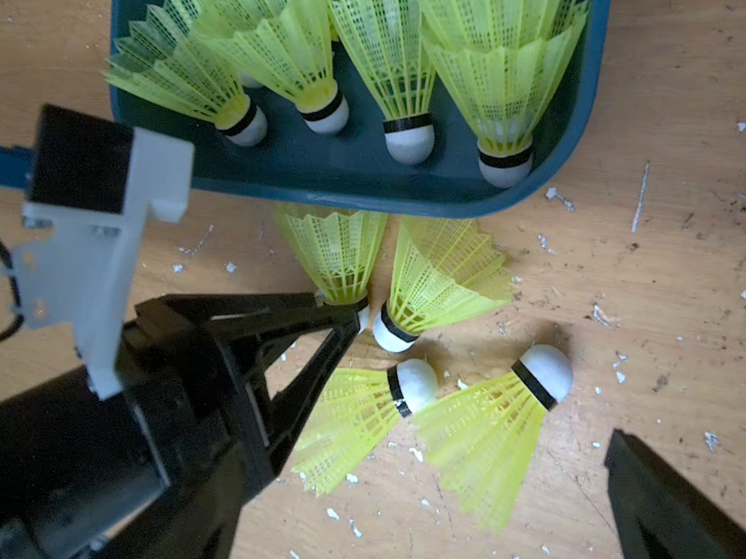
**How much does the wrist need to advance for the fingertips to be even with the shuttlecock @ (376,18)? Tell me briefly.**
13.3 cm or so.

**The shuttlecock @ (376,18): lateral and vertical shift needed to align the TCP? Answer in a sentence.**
The offset is 1.8 cm left and 9.3 cm up.

